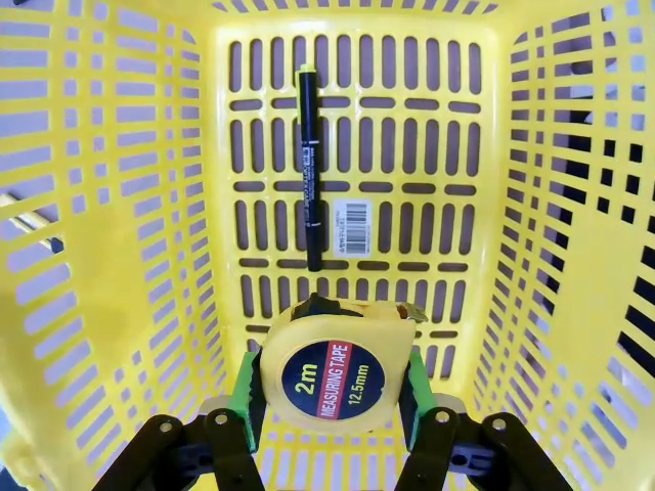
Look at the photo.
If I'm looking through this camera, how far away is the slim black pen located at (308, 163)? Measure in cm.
21.8 centimetres
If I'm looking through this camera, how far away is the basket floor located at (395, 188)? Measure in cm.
23.1 centimetres
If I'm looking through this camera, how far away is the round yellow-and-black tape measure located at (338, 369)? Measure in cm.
12.3 centimetres
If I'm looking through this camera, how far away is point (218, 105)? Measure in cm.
22.2 centimetres
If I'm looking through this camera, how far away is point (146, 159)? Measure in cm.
16.8 centimetres
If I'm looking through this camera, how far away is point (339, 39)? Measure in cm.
20.5 centimetres
